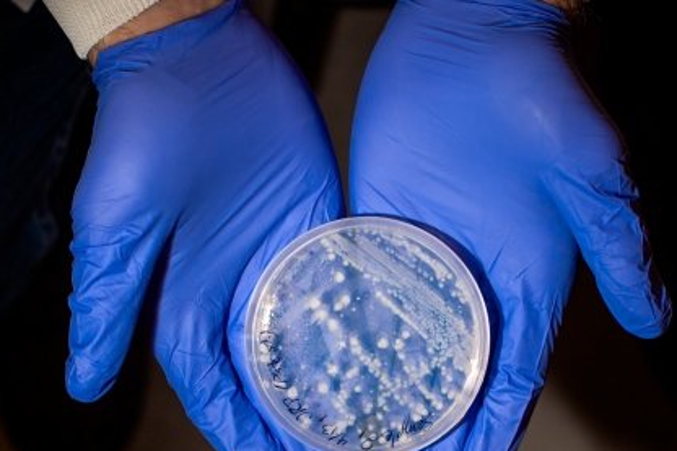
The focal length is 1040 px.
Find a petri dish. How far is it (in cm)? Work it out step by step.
Position in the image: (366, 337)
Edge pixels: (246, 324), (487, 350)
Span in the image = √((487 - 246)² + (350 - 324)²) = 242 px
Physical span ≈ 9.3 cm
Distance from the camera = focal length · physical span / span in the image = 1040 · 9.3 / 242 = 40.0 cm
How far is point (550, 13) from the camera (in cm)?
41.7
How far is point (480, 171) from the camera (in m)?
0.41
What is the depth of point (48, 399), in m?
0.55
